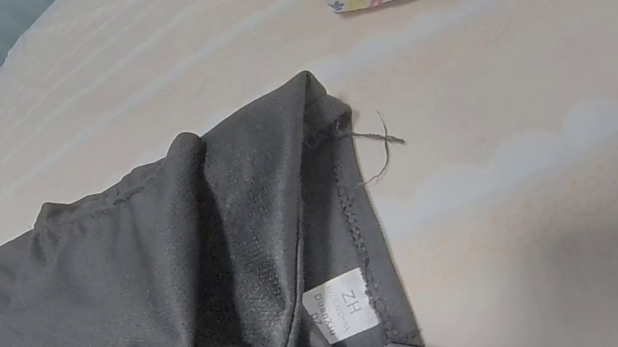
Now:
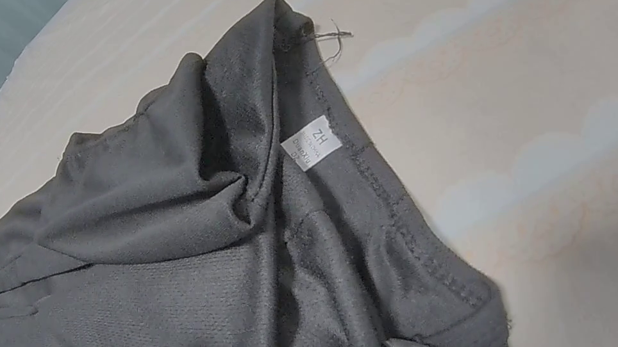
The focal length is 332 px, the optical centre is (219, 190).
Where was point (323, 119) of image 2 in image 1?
[358, 275]
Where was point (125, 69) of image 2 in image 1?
[113, 105]
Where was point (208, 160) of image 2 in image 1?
[205, 324]
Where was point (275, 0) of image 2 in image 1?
[305, 83]
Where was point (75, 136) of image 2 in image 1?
[48, 206]
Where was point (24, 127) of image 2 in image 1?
[8, 142]
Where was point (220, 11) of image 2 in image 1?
[226, 53]
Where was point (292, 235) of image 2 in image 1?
out of view
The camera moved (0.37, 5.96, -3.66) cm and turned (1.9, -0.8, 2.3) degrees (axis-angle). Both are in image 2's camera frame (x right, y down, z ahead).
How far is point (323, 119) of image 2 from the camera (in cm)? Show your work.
In image 1: (358, 275)
Lens distortion: too large to triangulate
Depth by eye ~ 13.8 cm
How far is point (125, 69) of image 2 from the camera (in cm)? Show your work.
In image 1: (113, 105)
Lens distortion: too large to triangulate
Depth by eye ~ 30.9 cm
